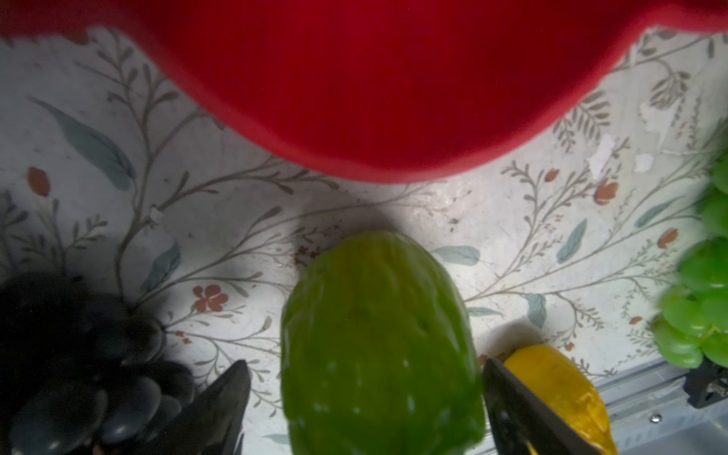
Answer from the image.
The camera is 0.098 m above the table.
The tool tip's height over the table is 0.037 m.
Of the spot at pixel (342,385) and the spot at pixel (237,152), the spot at pixel (237,152) is lower.
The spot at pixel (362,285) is 0.040 m above the table.
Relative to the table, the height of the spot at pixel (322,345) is 0.051 m.
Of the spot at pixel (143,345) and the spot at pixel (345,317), the spot at pixel (345,317) is higher.
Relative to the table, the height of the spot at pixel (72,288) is 0.000 m.
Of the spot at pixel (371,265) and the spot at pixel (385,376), the spot at pixel (385,376) is higher.
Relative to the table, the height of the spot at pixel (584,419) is 0.042 m.
